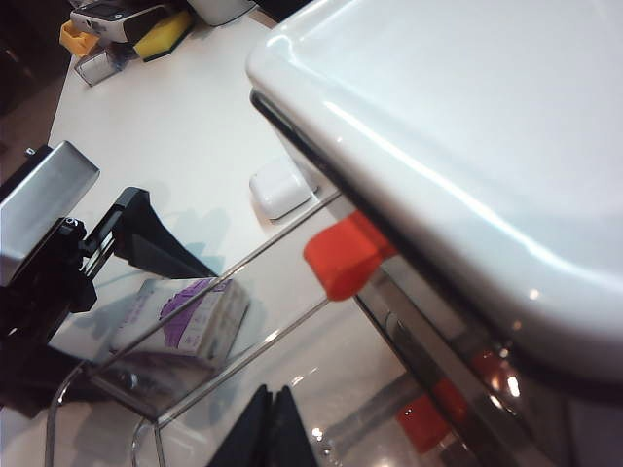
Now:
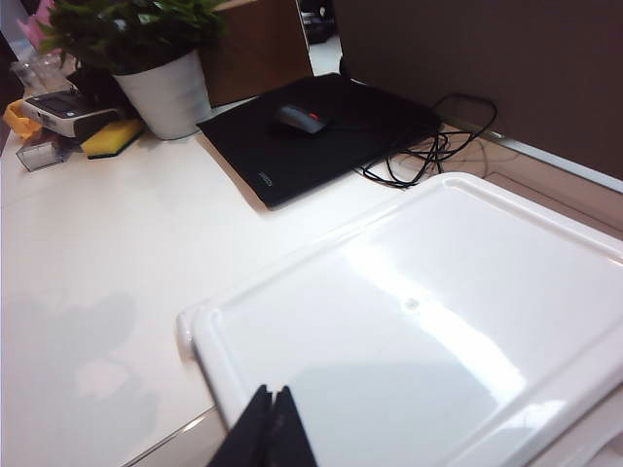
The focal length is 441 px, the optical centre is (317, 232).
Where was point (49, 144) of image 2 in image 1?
[103, 52]
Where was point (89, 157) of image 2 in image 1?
[144, 60]
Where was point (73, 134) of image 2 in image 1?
[125, 38]
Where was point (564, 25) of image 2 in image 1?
out of view
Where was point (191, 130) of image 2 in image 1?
[243, 8]
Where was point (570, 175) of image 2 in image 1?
out of view
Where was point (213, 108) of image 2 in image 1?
out of view
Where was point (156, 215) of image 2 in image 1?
[217, 96]
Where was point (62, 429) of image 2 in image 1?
hidden
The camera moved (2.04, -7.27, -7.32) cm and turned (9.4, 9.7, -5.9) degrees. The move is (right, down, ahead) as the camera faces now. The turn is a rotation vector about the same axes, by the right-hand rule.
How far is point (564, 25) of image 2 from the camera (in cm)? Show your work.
Match in image 1: out of view, so can't triangulate
Depth ≈ 39.2 cm
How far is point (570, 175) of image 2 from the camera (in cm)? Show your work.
Match in image 1: out of view, so can't triangulate
Depth ≈ 47.7 cm
